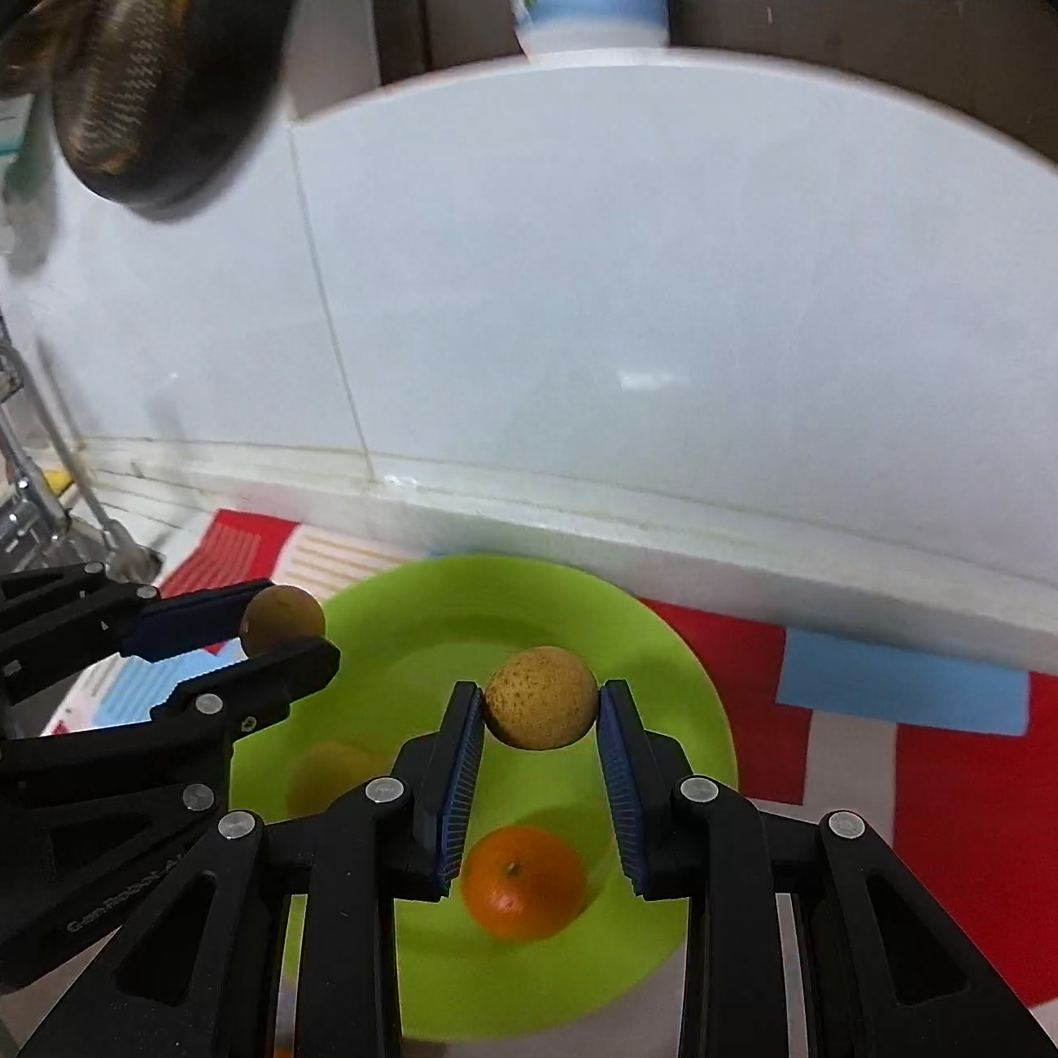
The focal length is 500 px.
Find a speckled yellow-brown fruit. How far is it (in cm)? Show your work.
Location: (540, 706)
Endpoints: (482, 699), (599, 699)
Size in pixels = 599 − 482 = 117 px
Physical size ≈ 2.7 cm
Depth = focal length × physical size ÷ size in pixels = 500 × 2.7 ÷ 117 = 11.5 cm
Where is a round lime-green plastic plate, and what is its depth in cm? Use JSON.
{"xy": [662, 650], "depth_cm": 21.2}
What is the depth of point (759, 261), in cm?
13.7
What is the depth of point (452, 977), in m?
0.13
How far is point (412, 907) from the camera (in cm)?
15.2
